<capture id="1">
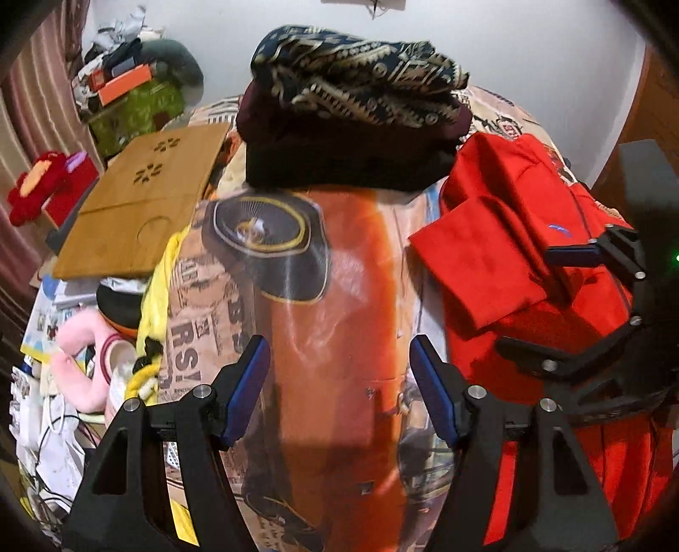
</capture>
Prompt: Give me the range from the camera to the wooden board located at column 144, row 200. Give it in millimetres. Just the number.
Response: 372

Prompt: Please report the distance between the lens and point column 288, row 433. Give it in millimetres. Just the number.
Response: 157

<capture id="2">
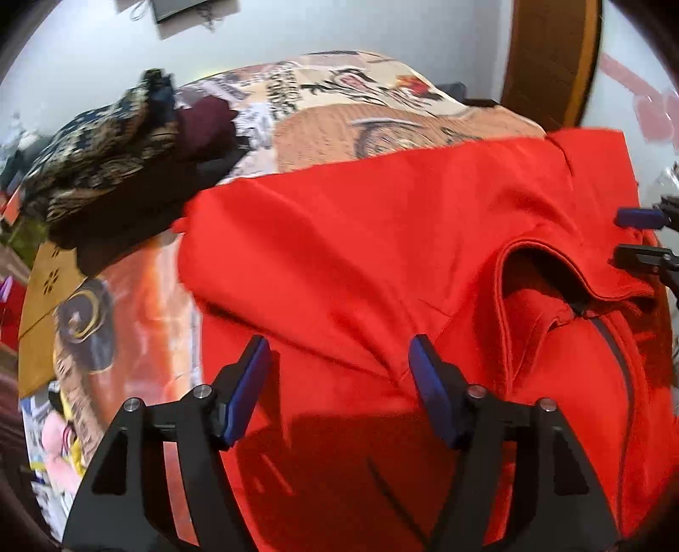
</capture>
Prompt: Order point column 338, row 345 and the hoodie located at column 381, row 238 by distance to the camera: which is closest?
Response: point column 338, row 345

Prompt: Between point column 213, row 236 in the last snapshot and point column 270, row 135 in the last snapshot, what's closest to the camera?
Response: point column 213, row 236 in the last snapshot

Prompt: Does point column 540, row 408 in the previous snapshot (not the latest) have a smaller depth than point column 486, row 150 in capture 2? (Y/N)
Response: Y

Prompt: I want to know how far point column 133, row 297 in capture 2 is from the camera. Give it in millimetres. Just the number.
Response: 200

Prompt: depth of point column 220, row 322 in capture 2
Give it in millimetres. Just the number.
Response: 149

